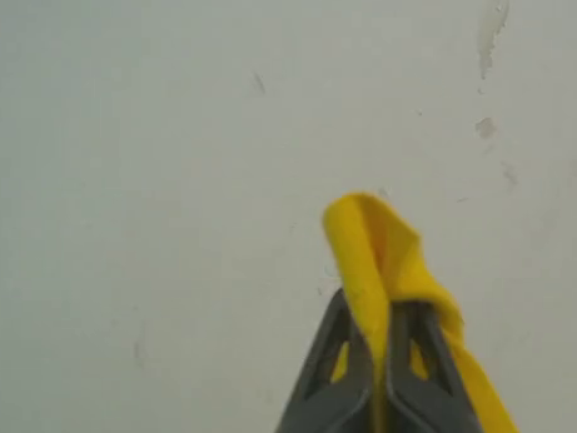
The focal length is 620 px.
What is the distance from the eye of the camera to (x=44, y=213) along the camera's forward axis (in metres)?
0.450

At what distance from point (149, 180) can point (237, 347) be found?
0.141 m

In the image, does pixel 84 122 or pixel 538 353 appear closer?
pixel 84 122

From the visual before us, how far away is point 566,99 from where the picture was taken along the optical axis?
0.483 m

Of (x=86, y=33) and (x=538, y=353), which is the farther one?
(x=538, y=353)

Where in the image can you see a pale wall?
[102, 26]

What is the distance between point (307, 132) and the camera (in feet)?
1.514

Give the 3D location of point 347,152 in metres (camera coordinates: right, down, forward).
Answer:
(0.045, -0.048, 0.468)

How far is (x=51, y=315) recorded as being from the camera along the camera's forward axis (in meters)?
0.465

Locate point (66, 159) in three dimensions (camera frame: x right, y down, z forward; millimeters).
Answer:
(-145, -38, 445)

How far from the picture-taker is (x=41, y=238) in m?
0.454

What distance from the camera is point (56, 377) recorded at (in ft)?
1.558

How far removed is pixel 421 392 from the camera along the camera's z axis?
0.251 ft

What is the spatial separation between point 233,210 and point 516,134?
0.762 ft

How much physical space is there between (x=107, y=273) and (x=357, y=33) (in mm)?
247

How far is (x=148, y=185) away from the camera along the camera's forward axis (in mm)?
455

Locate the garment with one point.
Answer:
[371, 253]

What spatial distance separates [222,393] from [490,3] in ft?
1.199
